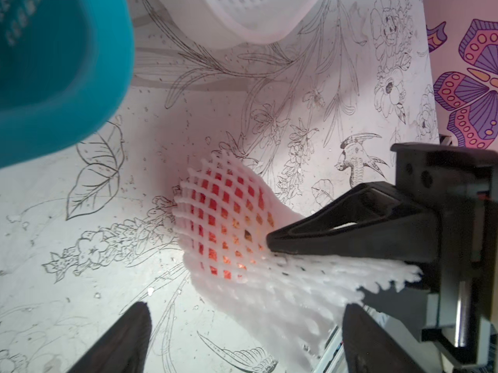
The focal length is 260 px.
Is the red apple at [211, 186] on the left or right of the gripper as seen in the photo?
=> Left.
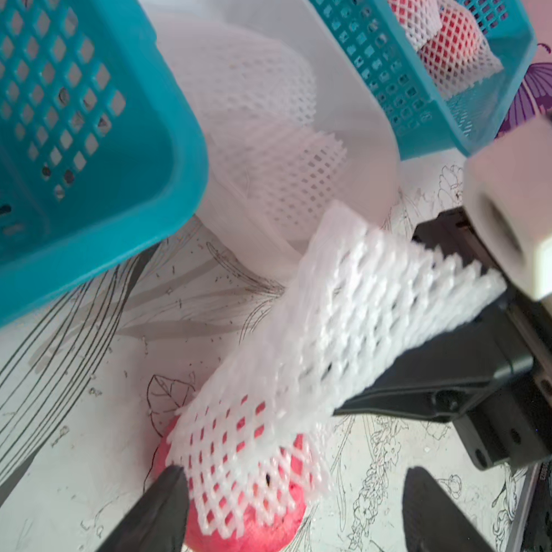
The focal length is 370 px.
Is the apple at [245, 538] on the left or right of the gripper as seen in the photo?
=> Left.
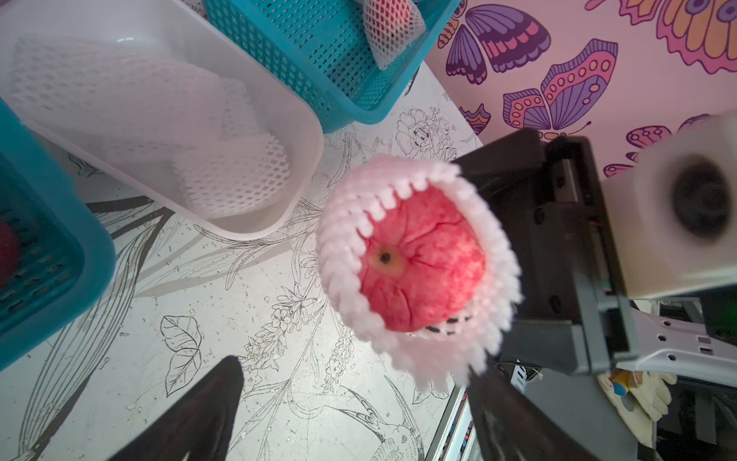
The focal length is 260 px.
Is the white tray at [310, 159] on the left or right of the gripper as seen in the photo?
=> Left.
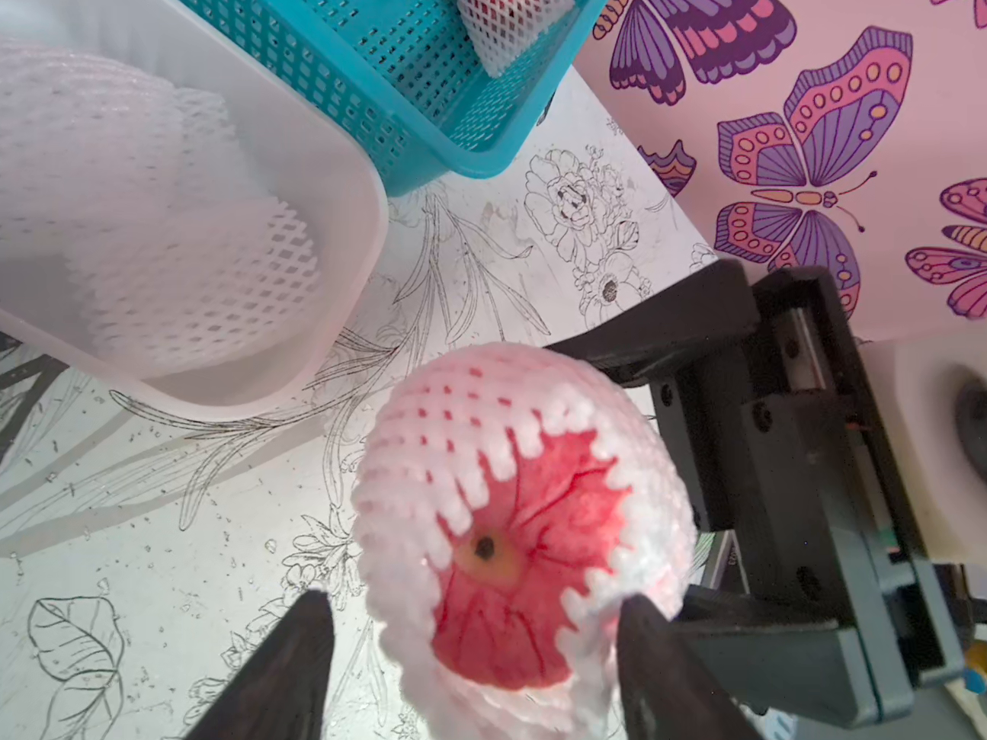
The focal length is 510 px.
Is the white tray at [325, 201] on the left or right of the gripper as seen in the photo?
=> Left.
